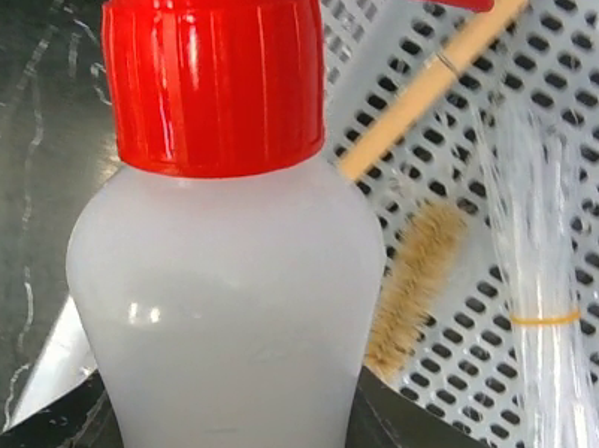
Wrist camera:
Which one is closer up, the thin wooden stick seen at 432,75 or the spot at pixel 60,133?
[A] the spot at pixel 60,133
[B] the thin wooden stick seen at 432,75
B
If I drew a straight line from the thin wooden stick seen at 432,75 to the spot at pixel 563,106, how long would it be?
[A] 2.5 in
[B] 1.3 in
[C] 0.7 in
A
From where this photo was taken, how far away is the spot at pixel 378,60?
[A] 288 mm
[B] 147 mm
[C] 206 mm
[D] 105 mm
A
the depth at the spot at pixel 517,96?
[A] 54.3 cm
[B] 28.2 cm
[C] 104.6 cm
B
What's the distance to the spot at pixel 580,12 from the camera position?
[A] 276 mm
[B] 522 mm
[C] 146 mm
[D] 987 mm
A
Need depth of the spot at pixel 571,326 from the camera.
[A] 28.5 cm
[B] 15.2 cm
A
